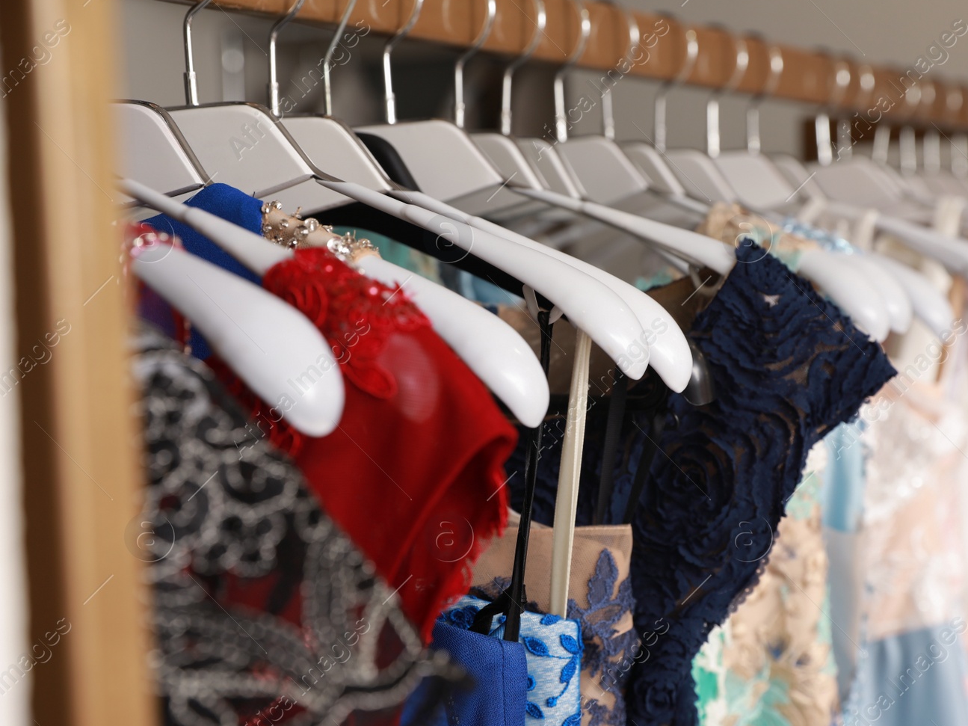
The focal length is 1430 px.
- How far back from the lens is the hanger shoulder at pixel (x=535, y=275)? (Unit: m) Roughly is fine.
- 0.80 metres
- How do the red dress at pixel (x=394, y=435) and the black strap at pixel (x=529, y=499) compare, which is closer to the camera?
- the red dress
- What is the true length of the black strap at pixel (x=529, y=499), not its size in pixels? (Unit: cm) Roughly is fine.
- 20 centimetres
